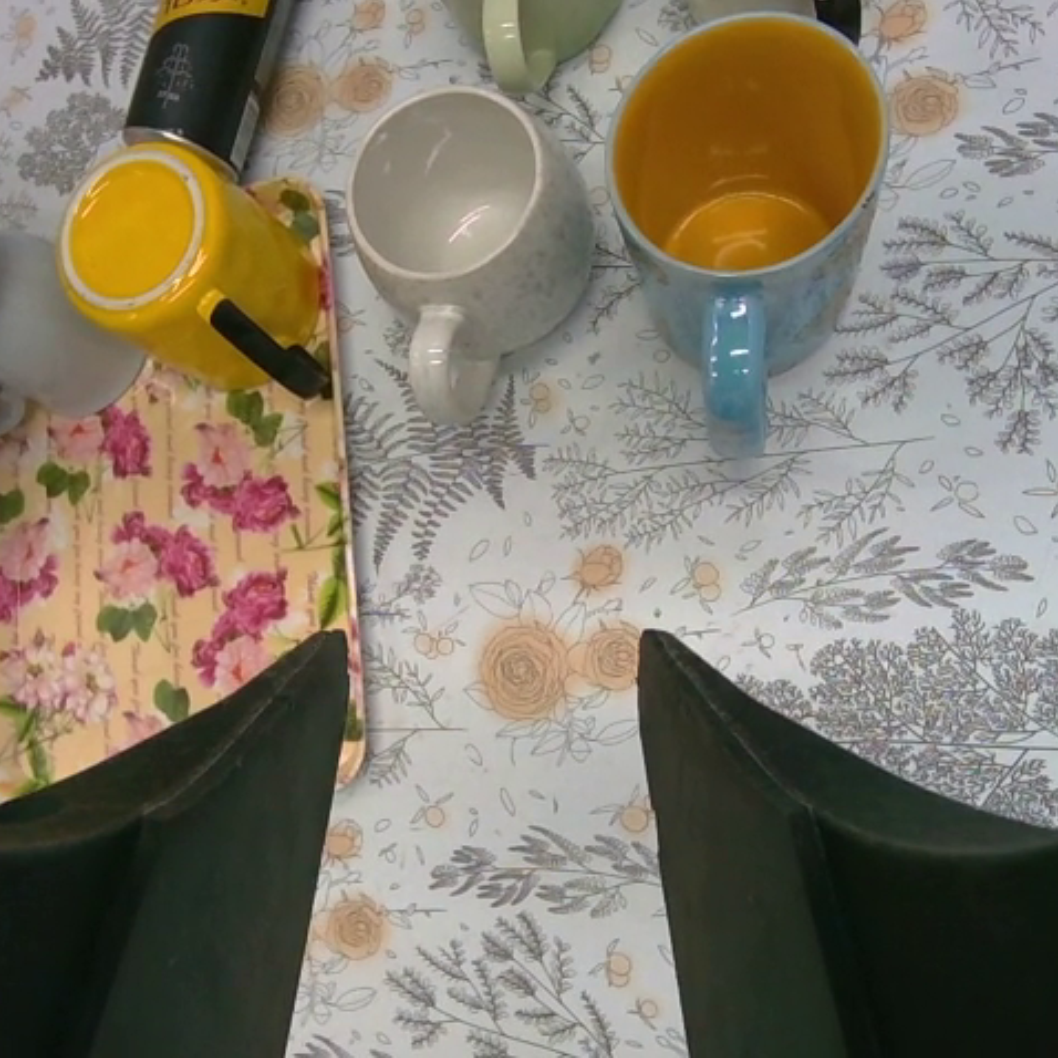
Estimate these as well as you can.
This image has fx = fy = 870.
- For someone looking through this camera's viewfinder, is the yellow mug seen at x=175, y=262 on their left or right?
- Left
- A crop window starts centred on the image; to bring it closer to the floral tray seen at x=167, y=536, should it slide right or left?
- Left
- Counting pixel columns from the left edge, does the floral tray seen at x=167, y=536 come after the middle column?
- No
- Assuming x increases rightward, does the yellow mug have a smaller x-coordinate than the image's centre pixel?
- Yes
